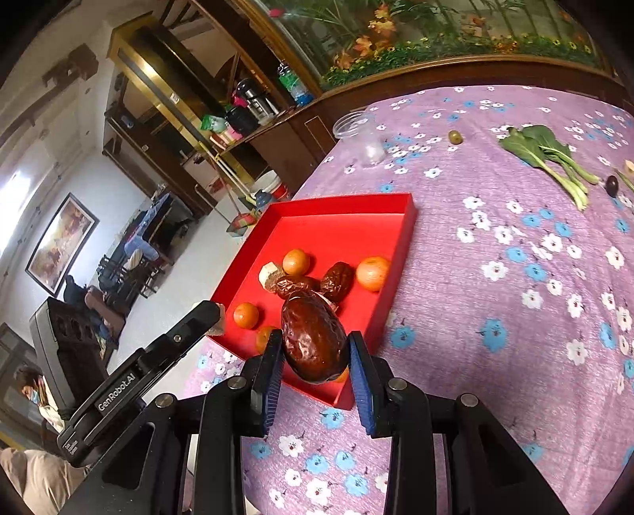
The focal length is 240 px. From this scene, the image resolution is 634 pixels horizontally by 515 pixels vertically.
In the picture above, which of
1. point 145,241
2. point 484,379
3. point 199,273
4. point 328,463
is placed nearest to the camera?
point 484,379

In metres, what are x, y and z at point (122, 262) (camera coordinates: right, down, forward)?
(-3.106, -0.184, 3.065)

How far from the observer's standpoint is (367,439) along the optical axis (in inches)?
6.37

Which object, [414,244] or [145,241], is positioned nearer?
[414,244]

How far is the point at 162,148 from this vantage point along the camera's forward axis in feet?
9.256

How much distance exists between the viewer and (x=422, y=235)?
9.92 inches

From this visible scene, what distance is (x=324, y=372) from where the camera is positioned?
0.329 ft

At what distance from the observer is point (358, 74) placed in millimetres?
982

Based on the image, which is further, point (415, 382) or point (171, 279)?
point (171, 279)

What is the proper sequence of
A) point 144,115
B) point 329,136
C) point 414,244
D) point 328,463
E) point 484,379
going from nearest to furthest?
point 484,379, point 328,463, point 414,244, point 329,136, point 144,115

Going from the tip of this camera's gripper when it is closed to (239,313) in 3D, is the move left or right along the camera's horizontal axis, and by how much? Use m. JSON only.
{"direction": "left", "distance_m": 0.092}

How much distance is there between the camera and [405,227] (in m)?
0.240

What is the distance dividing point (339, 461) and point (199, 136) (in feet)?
7.764

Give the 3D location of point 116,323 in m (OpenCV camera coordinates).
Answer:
(-3.345, 0.859, 3.069)

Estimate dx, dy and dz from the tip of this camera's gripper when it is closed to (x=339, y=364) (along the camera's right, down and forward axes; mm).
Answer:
(11, 4, -27)

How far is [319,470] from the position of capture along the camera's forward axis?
0.525ft

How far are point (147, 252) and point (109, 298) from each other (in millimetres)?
1263

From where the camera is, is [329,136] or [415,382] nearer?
[415,382]

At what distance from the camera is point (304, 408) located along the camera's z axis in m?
0.208

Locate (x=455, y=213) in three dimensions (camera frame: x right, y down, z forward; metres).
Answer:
(0.164, -0.069, 0.241)

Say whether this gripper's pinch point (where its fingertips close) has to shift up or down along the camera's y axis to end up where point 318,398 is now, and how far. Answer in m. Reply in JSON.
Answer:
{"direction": "down", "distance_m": 0.062}

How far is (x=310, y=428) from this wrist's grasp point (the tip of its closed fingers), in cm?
12.4

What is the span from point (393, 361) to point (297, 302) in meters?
0.124

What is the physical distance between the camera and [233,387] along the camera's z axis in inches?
2.93

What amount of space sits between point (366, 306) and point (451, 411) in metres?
0.174

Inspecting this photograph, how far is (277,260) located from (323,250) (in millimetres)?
75

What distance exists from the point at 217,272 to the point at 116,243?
119.01 inches
